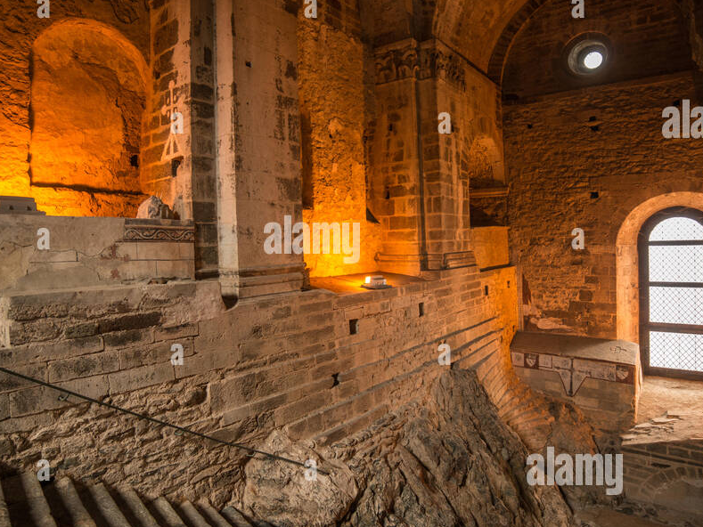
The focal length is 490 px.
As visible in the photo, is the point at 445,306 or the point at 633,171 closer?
the point at 445,306

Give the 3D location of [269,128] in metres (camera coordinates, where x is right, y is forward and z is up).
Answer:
(-0.83, 4.81, 1.33)

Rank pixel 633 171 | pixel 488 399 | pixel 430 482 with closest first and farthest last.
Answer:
pixel 430 482
pixel 488 399
pixel 633 171

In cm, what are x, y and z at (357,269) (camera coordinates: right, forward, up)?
(7, 807, -11)

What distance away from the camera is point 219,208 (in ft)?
14.9

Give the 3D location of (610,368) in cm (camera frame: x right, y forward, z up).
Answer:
(430, 849, -179)

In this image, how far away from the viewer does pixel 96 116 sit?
5.12 metres

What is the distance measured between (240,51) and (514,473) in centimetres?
596

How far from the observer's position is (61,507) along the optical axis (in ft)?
9.42

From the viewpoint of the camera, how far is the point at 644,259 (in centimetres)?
1061

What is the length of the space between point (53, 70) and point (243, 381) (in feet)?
12.2

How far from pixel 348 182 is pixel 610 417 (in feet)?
19.2

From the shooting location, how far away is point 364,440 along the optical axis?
17.5ft

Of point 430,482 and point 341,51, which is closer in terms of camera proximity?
point 430,482

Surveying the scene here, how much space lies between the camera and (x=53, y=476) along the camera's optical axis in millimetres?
3071

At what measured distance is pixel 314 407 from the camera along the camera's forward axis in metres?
4.94

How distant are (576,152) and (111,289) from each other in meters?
9.95

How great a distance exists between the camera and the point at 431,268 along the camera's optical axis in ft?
26.2

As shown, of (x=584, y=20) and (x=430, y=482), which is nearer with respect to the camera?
(x=430, y=482)

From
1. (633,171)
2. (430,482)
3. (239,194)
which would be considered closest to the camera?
(239,194)

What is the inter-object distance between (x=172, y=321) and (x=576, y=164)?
9.48m

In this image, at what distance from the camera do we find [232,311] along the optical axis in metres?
4.26

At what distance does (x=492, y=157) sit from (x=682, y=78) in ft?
11.5
